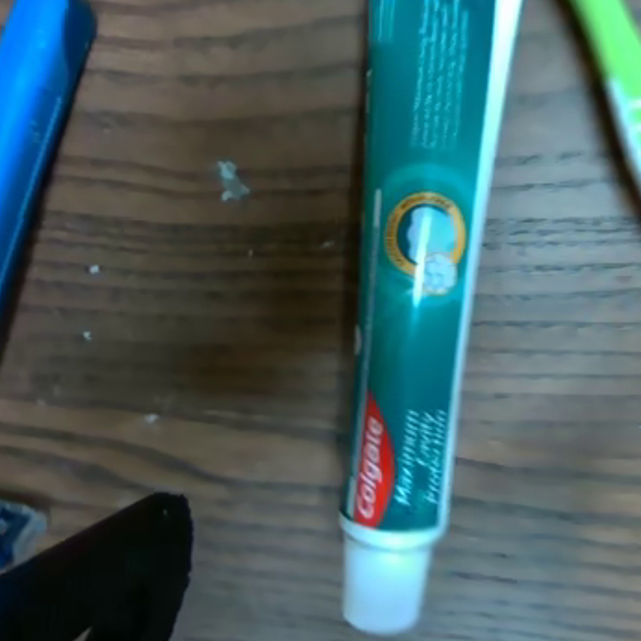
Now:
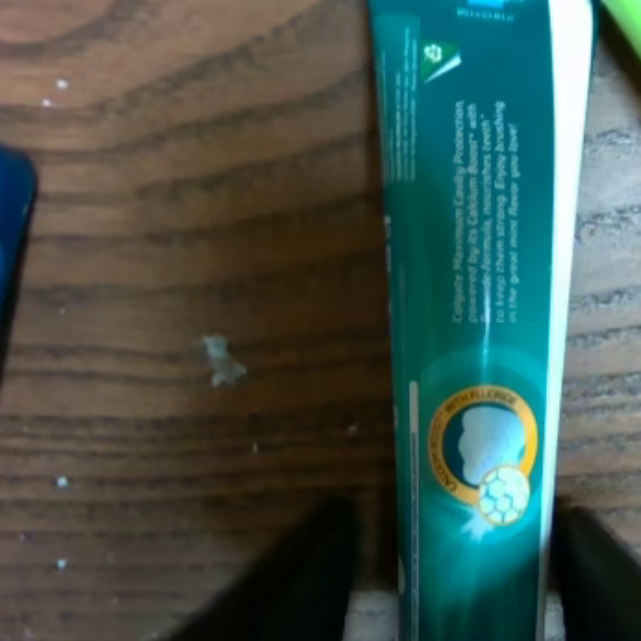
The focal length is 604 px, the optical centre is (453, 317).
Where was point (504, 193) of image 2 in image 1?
[454, 59]
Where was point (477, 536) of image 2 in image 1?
[416, 299]
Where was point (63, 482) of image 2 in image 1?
[95, 270]
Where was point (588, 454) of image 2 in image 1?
[504, 279]
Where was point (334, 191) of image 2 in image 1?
[328, 58]
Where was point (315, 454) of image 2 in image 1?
[297, 261]
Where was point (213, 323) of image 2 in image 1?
[227, 151]
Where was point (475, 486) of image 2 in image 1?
[417, 263]
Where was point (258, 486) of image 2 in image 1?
[250, 283]
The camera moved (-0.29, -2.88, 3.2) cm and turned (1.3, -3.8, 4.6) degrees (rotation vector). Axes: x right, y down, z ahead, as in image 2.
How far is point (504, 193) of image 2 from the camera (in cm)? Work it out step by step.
In image 1: (454, 59)
Lens distortion: small
With the camera's turn undone = (454, 59) rotated by (-1.3, 3.8, -4.6) degrees = (474, 74)
Disparity in y = 74 − 193 = -119 px
Pixels from centre = 74 − 317 = -243 px
Depth = (focal length × move down − pixels from centre × move ahead) ÷ disparity = (604 × (-2.88) − (-243) × 3.2) ÷ (-119) = (-1739.52 − (-777.6)) ÷ (-119) = -961.92 ÷ (-119) = 8.1 cm
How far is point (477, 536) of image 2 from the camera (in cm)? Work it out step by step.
In image 1: (416, 299)
Lens distortion: small
With the camera's turn undone = (416, 299) rotated by (-1.3, 3.8, -4.6) degrees = (455, 314)
Disparity in y = 314 − 536 = -222 px
Pixels from centre = 314 − 317 = -3 px
Depth = (focal length × move down − pixels from centre × move ahead) ÷ disparity = (604 × (-2.88) − (-3) × 3.2) ÷ (-222) = (-1739.52 − (-9.6)) ÷ (-222) = -1729.92 ÷ (-222) = 7.8 cm
